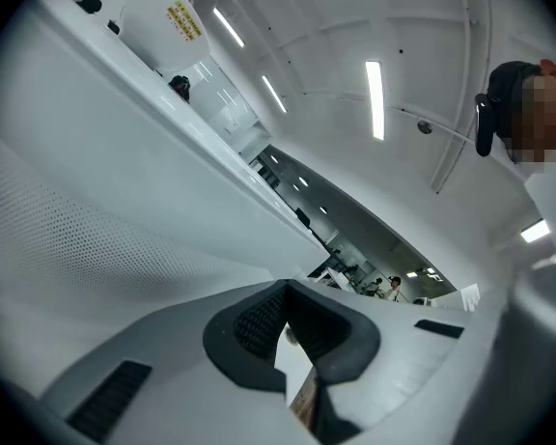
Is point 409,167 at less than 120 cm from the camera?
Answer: nope
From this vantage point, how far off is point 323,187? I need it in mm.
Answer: That's 4646 mm.
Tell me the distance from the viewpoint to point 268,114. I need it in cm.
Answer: The depth is 436.8 cm.
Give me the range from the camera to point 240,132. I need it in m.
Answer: Estimated at 4.438 m.
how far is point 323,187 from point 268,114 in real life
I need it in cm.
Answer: The distance is about 328.7 cm.
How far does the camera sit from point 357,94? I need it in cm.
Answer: I'd say 204.2 cm.
